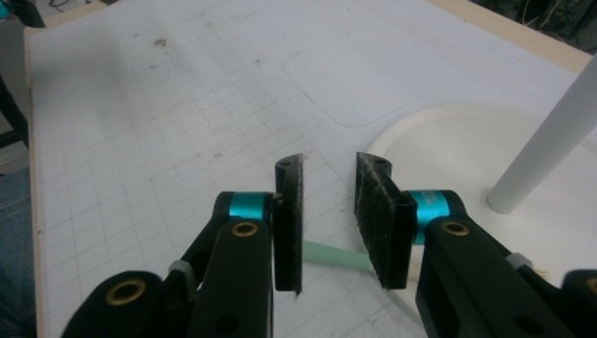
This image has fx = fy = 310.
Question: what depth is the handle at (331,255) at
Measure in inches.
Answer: Approximately 8.2 in.

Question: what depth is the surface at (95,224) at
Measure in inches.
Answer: Approximately 10.1 in.

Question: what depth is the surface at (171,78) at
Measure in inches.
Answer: Approximately 14.5 in.

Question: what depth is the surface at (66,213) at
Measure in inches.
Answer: Approximately 10.5 in.

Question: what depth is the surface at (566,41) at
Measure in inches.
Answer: Approximately 51.3 in.

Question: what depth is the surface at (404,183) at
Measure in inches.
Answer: Approximately 9.3 in.

